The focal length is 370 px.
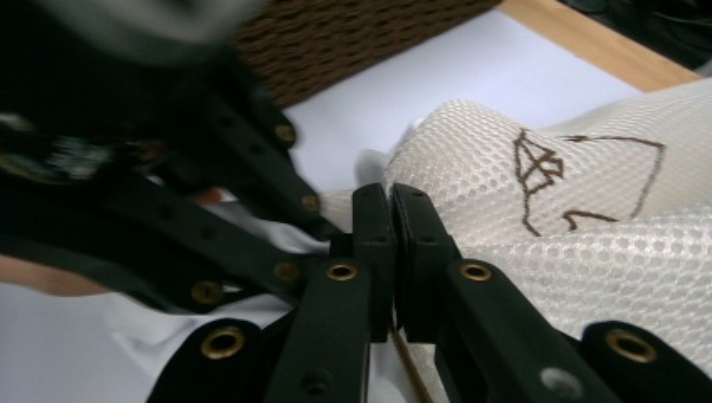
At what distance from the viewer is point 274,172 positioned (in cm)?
10.3

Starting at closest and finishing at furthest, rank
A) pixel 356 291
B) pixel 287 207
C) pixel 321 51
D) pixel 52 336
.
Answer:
pixel 356 291, pixel 287 207, pixel 52 336, pixel 321 51

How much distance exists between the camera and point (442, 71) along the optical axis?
12.29 inches

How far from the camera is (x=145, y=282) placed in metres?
0.08

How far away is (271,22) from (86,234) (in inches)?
7.50

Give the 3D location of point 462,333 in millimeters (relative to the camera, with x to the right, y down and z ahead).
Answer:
(18, 22, 60)

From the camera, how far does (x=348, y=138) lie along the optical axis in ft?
0.90

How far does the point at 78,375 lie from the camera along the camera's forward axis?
19.3 centimetres

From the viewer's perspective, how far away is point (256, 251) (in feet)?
0.33

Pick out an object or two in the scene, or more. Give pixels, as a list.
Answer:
- netting [521,210]

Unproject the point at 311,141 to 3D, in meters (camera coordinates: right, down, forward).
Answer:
(-0.033, -0.044, 0.273)

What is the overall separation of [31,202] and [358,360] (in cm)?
7.2

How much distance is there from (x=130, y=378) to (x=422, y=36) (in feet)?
1.07

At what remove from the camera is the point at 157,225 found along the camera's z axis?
0.285ft

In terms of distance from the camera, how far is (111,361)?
0.20m

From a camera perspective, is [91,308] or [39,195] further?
[91,308]

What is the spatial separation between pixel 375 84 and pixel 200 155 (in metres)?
0.23

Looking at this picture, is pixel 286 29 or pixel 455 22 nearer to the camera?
pixel 286 29
